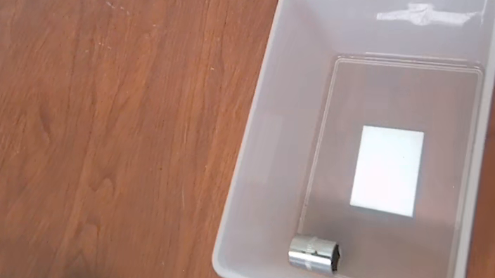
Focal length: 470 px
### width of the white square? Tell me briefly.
Maybe 4 cm.

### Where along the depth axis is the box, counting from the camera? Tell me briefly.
Roughly 26 cm from the viewpoint.

